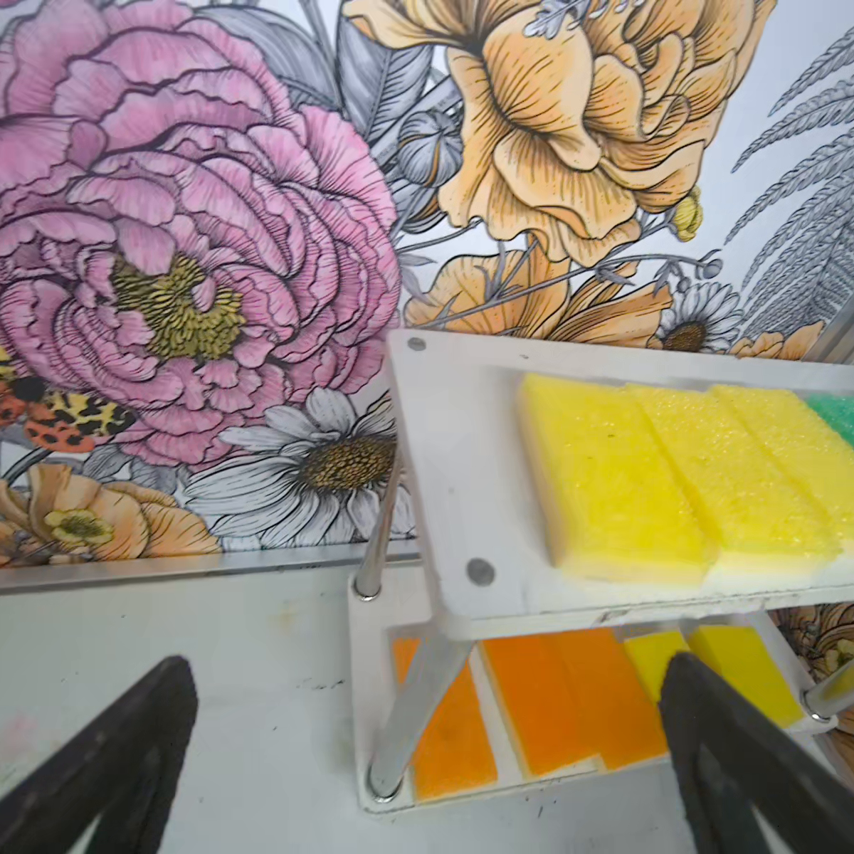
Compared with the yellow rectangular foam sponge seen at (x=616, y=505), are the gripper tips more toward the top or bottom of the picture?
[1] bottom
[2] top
1

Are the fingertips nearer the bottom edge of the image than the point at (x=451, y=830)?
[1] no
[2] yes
1

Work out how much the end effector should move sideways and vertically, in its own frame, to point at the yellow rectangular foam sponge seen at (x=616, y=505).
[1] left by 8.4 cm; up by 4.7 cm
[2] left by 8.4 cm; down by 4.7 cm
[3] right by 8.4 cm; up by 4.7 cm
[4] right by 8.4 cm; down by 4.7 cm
4

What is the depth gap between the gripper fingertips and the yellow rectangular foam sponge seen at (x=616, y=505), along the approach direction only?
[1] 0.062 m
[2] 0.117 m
2

